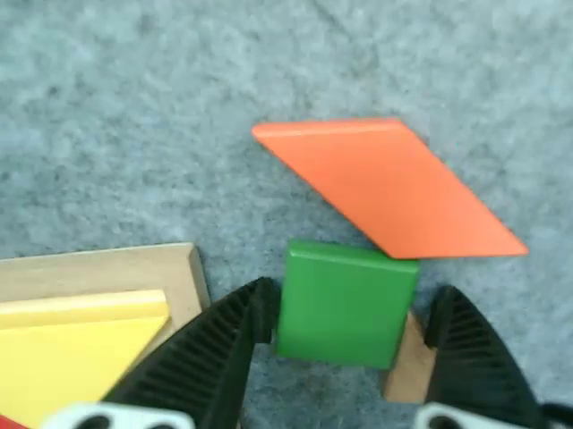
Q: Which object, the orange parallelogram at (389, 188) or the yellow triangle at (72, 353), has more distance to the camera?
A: yellow triangle
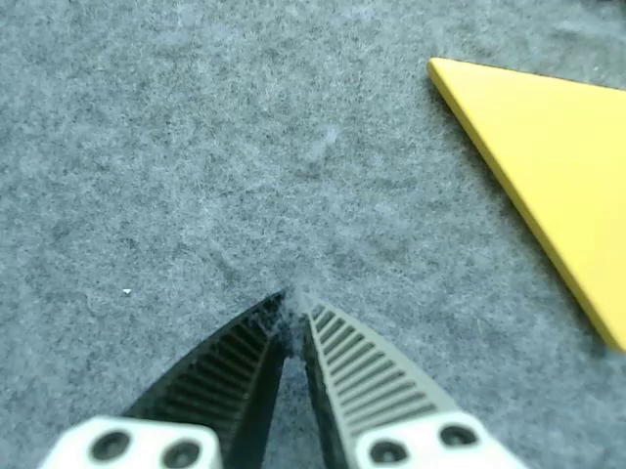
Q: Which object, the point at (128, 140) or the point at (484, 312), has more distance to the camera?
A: point at (128, 140)
